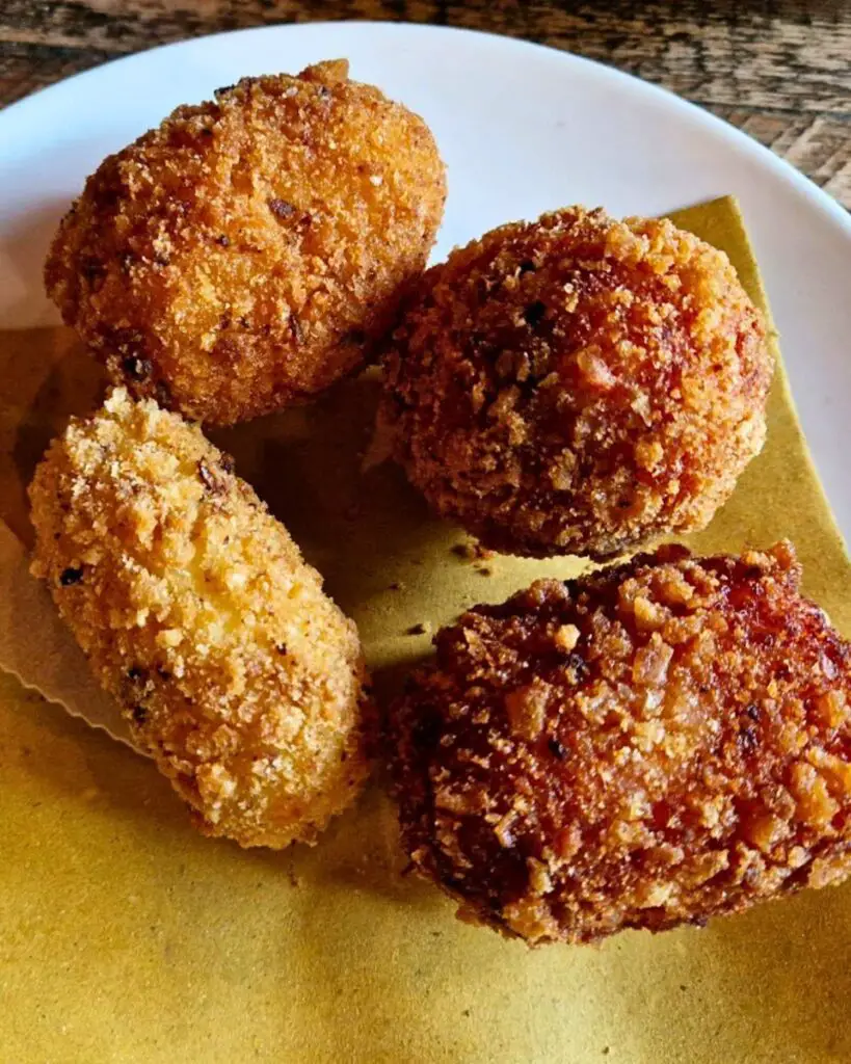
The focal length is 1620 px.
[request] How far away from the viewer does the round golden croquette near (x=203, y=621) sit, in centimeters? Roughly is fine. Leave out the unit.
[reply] 26
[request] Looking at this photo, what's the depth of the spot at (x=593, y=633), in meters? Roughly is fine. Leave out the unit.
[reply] 0.26
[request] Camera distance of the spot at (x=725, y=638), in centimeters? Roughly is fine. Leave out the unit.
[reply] 26
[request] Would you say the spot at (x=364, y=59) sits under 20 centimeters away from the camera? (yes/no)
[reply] no
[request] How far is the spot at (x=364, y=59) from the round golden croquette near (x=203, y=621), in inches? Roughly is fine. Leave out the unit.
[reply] 5
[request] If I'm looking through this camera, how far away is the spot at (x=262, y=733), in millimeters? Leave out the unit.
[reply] 257
